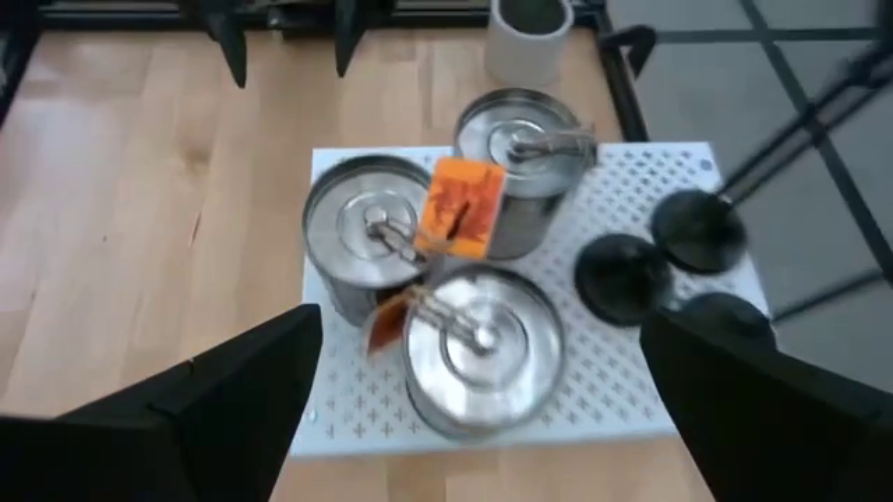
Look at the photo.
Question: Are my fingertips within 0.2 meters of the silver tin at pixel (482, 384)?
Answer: yes

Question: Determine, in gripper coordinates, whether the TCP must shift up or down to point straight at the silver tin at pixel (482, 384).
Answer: down

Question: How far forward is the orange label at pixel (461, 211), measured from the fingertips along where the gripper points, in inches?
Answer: roughly 4.5 inches

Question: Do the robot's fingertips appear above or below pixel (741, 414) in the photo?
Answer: above

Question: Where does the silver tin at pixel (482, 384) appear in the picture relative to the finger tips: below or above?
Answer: below

